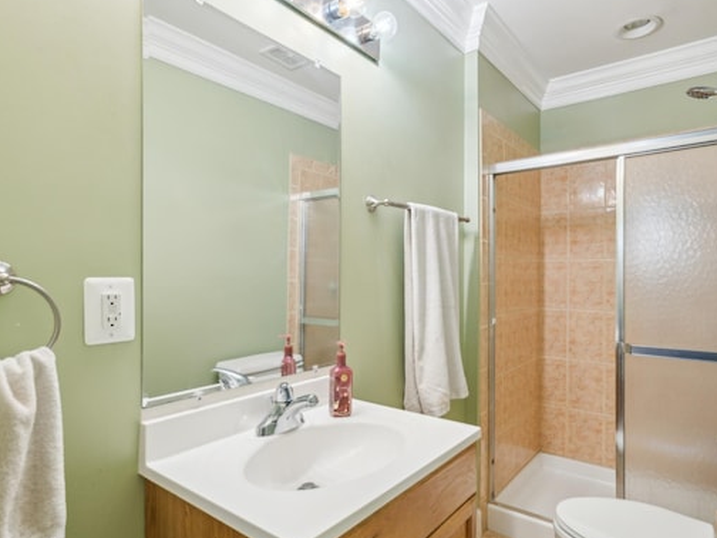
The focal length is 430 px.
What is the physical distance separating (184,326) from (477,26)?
1848 millimetres

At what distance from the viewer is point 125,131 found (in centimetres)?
94

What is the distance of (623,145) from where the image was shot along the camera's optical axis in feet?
5.80

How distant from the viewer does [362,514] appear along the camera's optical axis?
75 centimetres

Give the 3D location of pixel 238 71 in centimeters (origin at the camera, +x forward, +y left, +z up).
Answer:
(118, 32, 52)

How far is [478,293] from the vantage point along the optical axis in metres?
2.07

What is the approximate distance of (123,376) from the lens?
927 millimetres

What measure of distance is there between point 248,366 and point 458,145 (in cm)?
145

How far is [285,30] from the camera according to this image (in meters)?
1.27

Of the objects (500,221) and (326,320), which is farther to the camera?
(500,221)

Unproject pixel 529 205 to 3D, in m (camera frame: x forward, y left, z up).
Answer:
(2.66, -1.09, 0.40)

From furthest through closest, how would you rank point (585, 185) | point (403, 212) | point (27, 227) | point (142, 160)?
point (585, 185)
point (403, 212)
point (142, 160)
point (27, 227)

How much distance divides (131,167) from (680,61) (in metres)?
2.74

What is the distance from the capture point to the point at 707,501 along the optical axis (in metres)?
1.60

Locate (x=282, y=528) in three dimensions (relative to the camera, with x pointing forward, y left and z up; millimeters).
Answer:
(682, 120, -415)

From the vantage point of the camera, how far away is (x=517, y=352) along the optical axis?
96.8 inches

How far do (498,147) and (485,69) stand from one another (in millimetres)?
384

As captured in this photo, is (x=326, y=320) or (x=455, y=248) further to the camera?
(x=455, y=248)

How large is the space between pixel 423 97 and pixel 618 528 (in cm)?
172

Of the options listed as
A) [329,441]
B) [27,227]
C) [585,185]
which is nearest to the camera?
[27,227]

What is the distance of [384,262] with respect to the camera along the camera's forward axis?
5.23 feet

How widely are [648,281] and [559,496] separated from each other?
4.68ft
